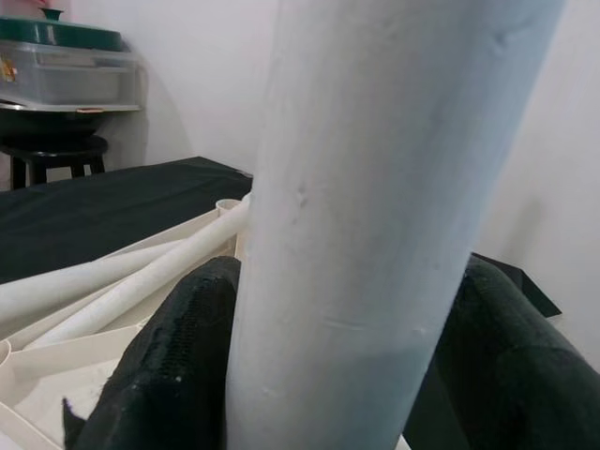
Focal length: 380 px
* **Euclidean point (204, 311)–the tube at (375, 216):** 0.038 meters
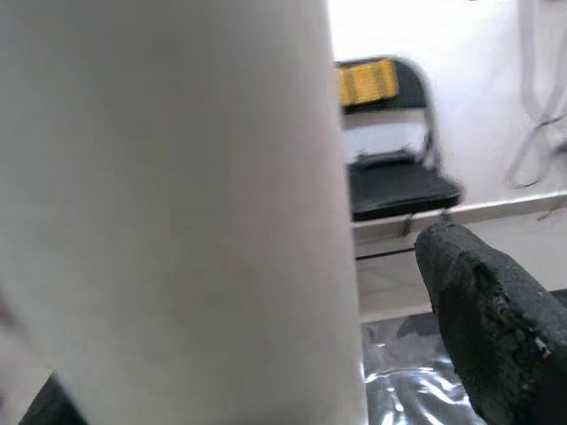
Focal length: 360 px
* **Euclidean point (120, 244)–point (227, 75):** 0.026 meters
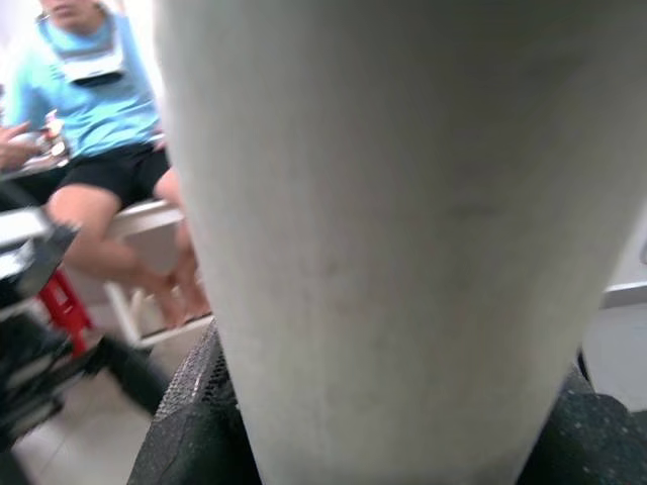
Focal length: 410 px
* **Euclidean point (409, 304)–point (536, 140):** 0.023 meters
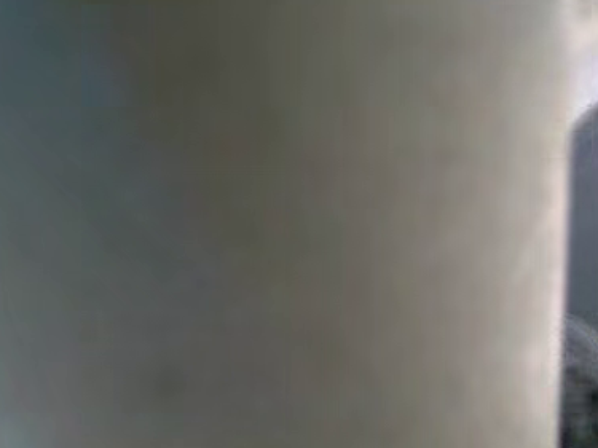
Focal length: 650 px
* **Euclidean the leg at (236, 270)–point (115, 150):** 0.012 meters
